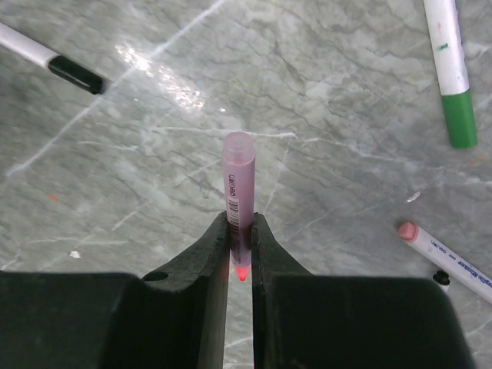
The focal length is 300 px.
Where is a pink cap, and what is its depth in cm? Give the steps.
Position in the image: (407, 231)
Edges: (402, 238), (415, 224)
Size in the image = √((415 − 402)² + (238 − 224)²) = 19 px
Actual size ≈ 1.2 cm
Distance = focal length × actual size / size in the image = 300 × 1.2 / 19 = 18.9 cm
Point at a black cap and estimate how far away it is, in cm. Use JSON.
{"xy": [76, 76], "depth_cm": 18.5}
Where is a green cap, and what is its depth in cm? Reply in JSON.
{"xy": [460, 119], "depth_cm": 15.6}
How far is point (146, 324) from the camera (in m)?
0.043
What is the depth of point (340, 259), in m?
0.210
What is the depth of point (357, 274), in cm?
21.1
